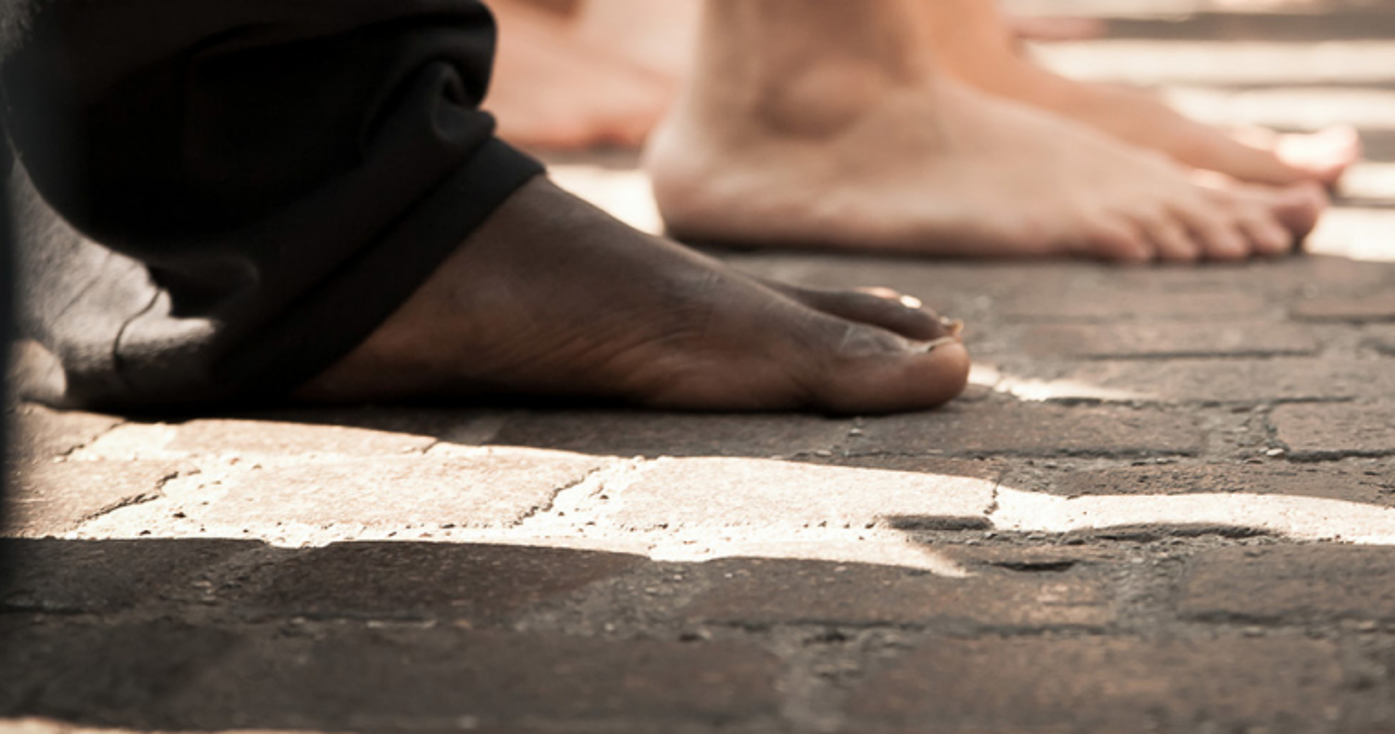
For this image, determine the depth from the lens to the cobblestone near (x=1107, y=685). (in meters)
0.617 m.

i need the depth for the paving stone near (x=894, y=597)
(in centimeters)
67.1 cm.

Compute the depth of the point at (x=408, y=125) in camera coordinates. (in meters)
0.852 m.

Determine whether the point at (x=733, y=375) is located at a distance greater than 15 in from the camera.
Yes.

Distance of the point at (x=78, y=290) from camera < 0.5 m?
No.

